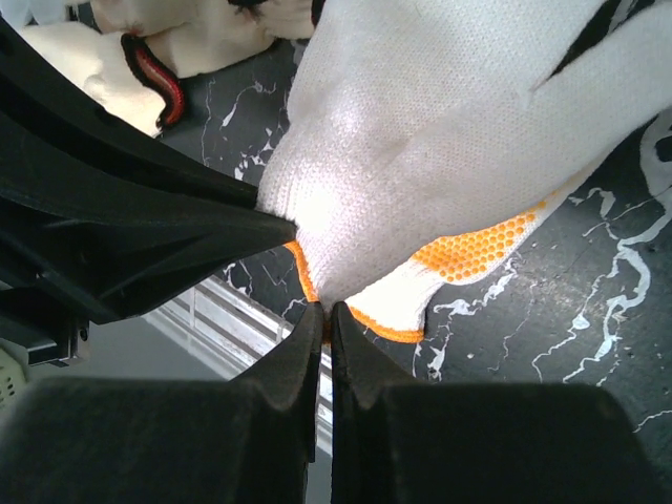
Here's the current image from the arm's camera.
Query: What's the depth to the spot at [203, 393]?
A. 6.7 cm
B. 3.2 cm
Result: B.
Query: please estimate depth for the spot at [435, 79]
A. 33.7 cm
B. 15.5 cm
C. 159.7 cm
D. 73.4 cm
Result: B.
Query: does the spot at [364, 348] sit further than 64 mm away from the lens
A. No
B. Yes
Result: B.
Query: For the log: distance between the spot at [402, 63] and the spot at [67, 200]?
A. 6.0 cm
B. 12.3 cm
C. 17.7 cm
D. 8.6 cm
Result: B.
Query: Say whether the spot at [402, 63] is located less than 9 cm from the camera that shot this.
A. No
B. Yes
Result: A.
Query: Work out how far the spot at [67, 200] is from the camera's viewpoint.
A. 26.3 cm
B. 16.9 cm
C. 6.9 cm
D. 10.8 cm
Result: D.
